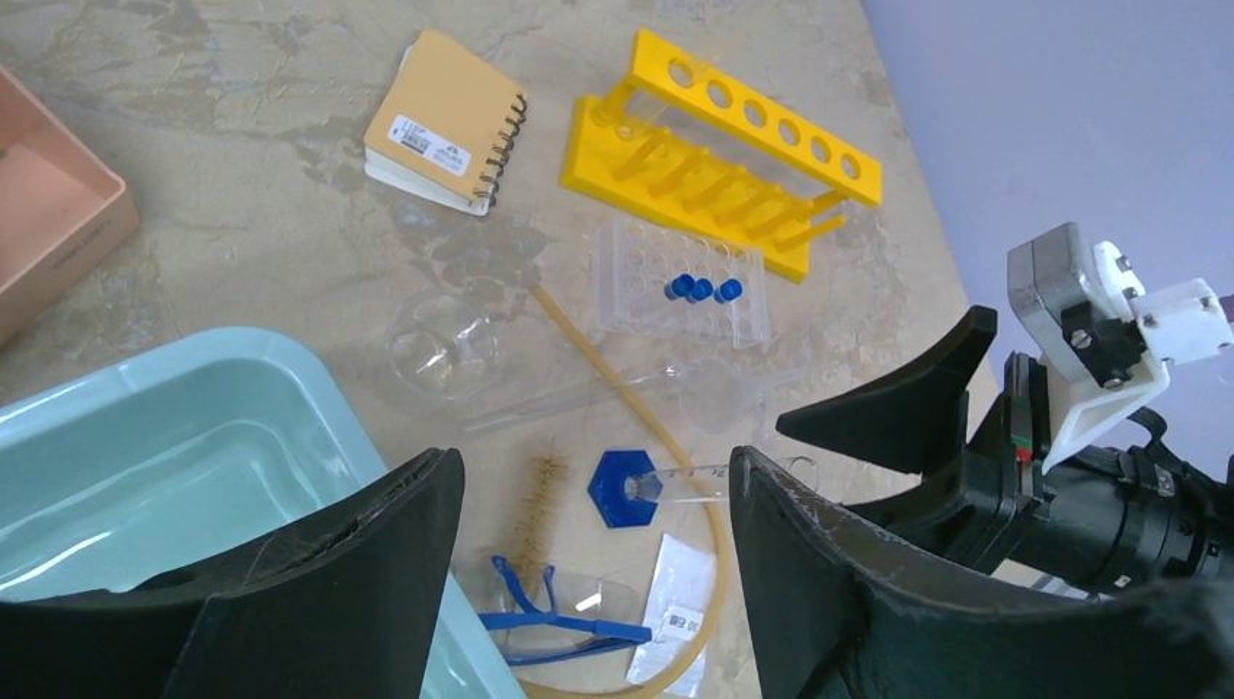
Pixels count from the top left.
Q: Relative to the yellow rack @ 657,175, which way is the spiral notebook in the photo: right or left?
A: Left.
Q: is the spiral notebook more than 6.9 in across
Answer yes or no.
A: No.
